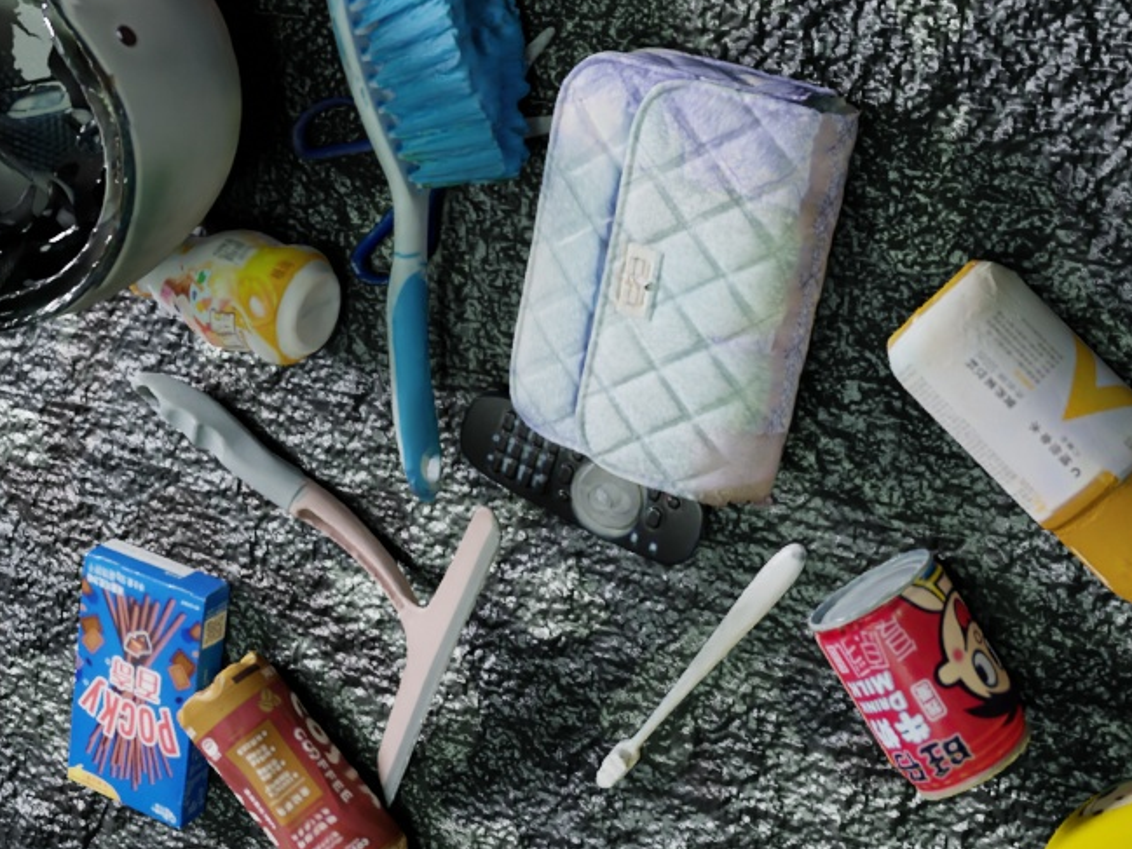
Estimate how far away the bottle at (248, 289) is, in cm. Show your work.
Edge pixels: (140, 278), (333, 334)
Actual size ≈ 10.4 cm
Size in the image = √((333 - 140)² + (334 - 278)²) = 201 px
Focal length ≈ 1600 px
Depth = focal length · actual size / size in the image = 1600 · 10.4 / 201 = 82.8 cm
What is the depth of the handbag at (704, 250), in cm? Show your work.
Edge pixels: (719, 61), (625, 478)
Actual size ≈ 19.4 cm
Size in the image = √((719 - 625)² + (478 - 61)²) = 427 px
Depth = focal length · actual size / size in the image = 1600 · 19.4 / 427 = 72.7 cm
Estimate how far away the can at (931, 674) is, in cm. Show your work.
Edge pixels: (864, 572), (987, 780)
Actual size ≈ 11.0 cm
Size in the image = √((987 - 864)² + (780 - 572)²) = 242 px
Depth = focal length · actual size / size in the image = 1600 · 11.0 / 242 = 72.7 cm
